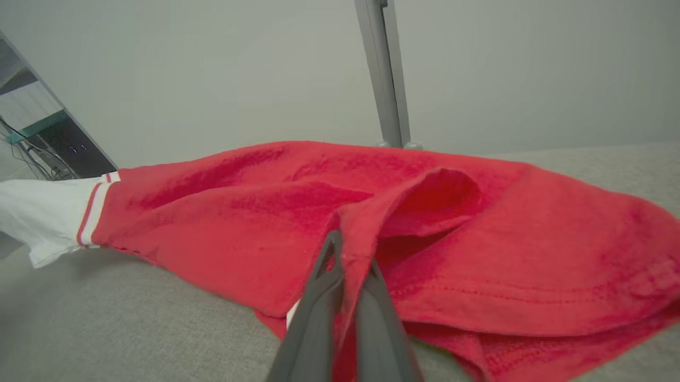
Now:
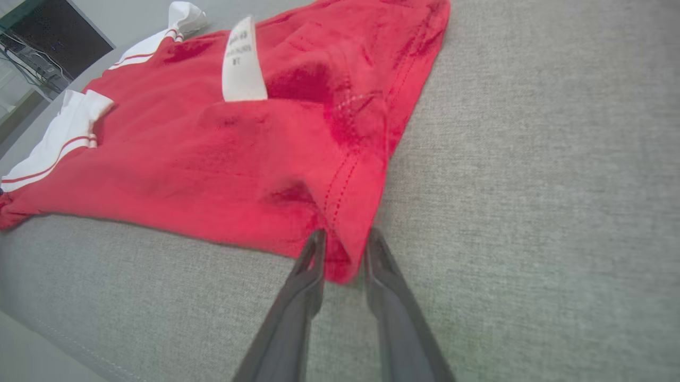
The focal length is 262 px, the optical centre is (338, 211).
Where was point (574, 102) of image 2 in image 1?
out of view
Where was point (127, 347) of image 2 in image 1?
out of view
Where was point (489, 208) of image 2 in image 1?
out of view
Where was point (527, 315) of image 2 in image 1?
out of view
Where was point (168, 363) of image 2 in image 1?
out of view
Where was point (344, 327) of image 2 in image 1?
out of view
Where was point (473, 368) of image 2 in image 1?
out of view
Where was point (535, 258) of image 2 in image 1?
out of view
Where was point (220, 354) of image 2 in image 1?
out of view
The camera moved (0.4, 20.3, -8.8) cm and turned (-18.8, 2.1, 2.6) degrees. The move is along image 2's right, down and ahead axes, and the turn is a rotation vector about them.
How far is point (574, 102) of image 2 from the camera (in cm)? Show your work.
Same point in image 1: out of view, so can't triangulate
Estimated depth ≈ 10.8 cm
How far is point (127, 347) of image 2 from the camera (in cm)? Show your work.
Same point in image 1: out of view, so can't triangulate
Estimated depth ≈ 13.3 cm
